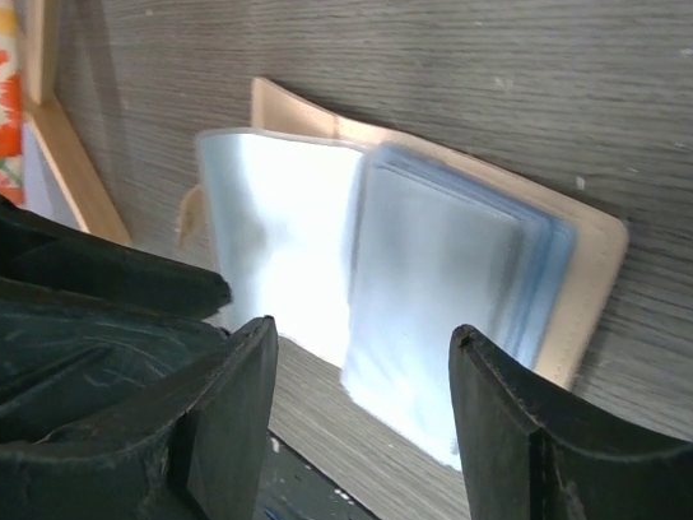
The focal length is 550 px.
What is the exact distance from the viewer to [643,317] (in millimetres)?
134

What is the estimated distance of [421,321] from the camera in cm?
15.6

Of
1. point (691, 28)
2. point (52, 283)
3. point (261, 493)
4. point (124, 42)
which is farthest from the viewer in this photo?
point (261, 493)

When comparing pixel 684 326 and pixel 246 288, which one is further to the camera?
pixel 246 288

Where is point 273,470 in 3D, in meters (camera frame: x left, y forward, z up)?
(0.043, 0.323, -0.124)

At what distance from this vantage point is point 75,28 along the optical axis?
35.7 centimetres

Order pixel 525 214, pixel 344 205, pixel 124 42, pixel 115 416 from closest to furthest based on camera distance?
pixel 115 416, pixel 525 214, pixel 344 205, pixel 124 42

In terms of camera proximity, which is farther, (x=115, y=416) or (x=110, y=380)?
(x=110, y=380)

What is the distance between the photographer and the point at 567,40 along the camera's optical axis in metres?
0.130

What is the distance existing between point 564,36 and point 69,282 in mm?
172

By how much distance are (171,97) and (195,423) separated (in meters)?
0.243

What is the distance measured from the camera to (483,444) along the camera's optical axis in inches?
4.01

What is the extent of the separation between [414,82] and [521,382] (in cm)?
10.5

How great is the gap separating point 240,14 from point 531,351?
172 mm

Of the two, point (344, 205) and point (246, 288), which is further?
point (246, 288)

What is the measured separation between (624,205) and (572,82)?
0.107 feet

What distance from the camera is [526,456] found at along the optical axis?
73mm

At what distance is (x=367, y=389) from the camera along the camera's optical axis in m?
0.183

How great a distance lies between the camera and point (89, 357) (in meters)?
0.161

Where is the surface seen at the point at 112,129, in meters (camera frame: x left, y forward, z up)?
(0.149, 0.361, 0.084)

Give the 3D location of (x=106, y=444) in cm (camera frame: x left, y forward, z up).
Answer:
(3.0, 6.9, -2.3)

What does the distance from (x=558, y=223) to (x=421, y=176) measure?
42 millimetres

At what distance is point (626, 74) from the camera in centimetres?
12.2
